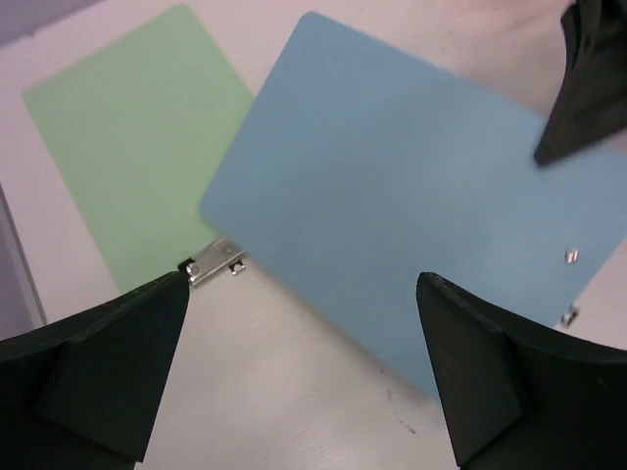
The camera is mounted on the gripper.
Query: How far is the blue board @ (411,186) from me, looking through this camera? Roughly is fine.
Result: 29 cm
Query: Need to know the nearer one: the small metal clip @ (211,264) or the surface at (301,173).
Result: the surface at (301,173)
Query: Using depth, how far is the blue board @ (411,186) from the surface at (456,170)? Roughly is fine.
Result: 3 cm
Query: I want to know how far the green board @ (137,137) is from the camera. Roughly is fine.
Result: 41 cm
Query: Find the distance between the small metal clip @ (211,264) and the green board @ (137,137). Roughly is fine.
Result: 16 cm
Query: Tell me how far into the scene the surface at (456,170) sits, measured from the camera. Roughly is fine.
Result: 28 cm
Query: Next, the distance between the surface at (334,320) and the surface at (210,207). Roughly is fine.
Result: 15 cm
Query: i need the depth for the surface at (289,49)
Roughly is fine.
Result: 33 cm
